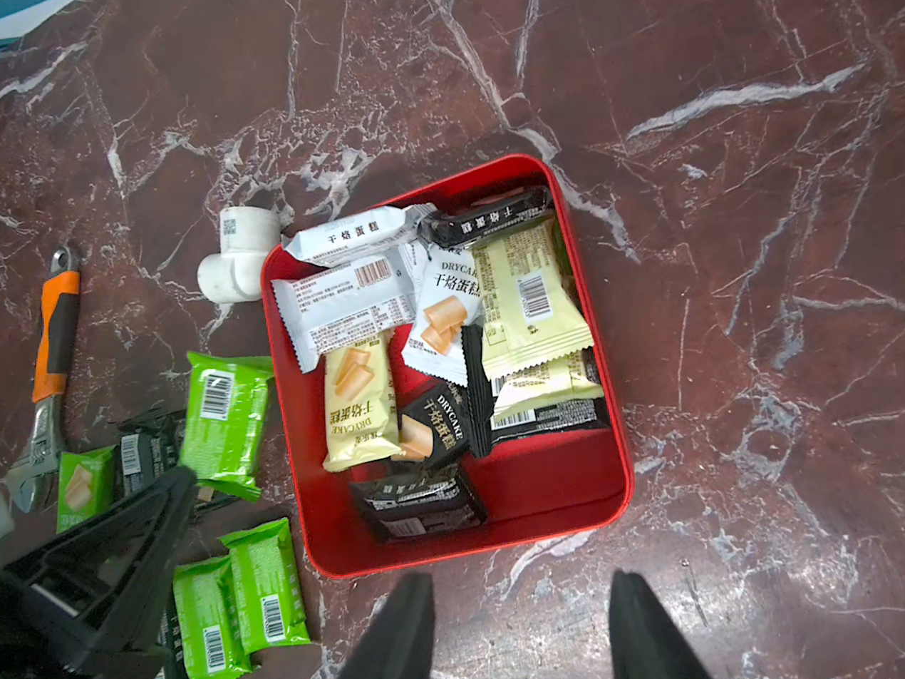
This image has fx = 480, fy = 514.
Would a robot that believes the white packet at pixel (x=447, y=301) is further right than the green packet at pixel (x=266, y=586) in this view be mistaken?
no
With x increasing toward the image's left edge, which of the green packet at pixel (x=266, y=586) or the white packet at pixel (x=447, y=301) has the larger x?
the green packet
